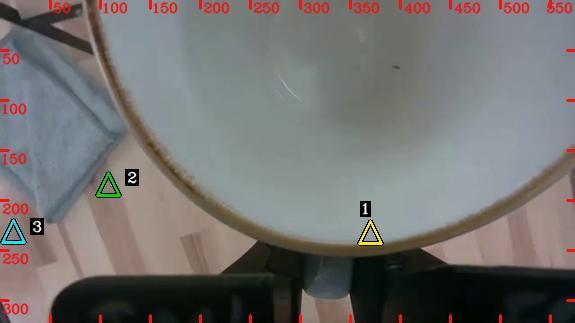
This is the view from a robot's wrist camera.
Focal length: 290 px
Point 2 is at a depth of 13 inches.
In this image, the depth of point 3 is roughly 13 inches.
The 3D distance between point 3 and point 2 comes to 5 inches.
